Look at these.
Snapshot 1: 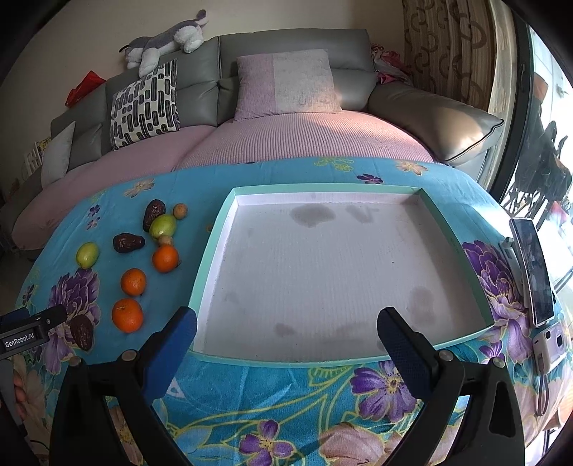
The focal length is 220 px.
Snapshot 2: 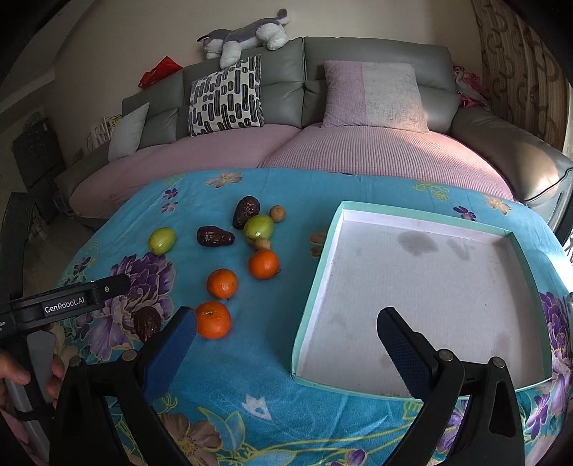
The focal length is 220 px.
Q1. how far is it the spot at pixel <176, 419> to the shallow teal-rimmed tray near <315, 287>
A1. Best guess: 187 mm.

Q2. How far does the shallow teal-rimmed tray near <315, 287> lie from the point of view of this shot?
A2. 201 mm from the camera.

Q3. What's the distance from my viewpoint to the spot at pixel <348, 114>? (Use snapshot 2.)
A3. 667 mm, roughly.

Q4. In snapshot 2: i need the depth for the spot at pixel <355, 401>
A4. About 143 mm from the camera.

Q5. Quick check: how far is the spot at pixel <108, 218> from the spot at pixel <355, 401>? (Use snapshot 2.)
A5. Somewhere around 1268 mm.

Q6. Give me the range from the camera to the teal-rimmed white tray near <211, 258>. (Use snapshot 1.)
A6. About 232 mm.

